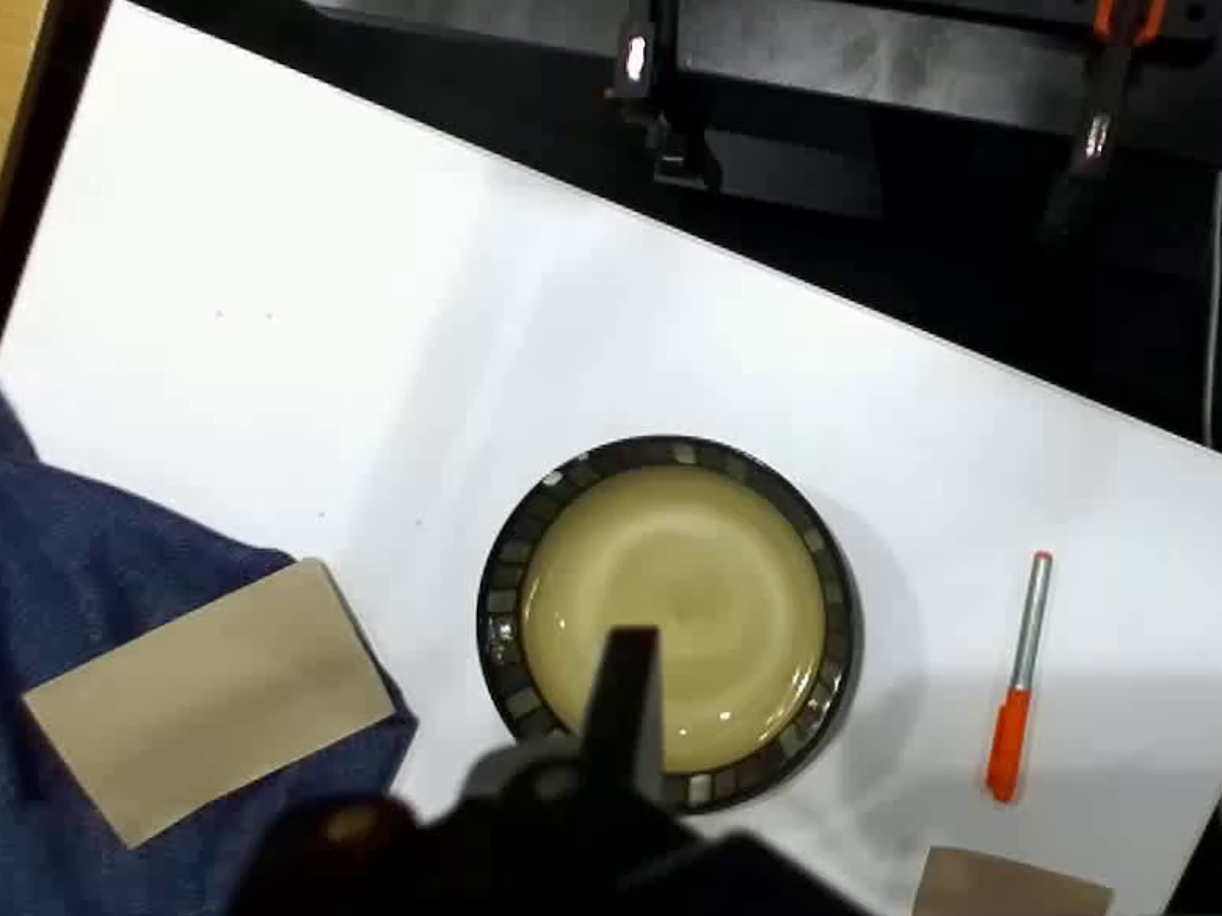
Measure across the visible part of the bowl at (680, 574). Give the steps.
Real size: about 19.8 cm
Edge pixels: (499, 537), (850, 694)
Apparent size = sqrt((850 - 499)^2 + (694 - 537)^2) = 385 px
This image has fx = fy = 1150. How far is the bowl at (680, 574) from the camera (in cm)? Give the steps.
Distance = focal length * real size / apparent size = 1150 * 19.8 / 385 = 59.1 cm
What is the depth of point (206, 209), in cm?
65.9
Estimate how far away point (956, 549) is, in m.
0.636
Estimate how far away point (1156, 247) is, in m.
1.348
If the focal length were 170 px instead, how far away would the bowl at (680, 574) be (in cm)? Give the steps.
Distance = focal length * real size / apparent size = 170 * 19.8 / 385 = 8.7 cm
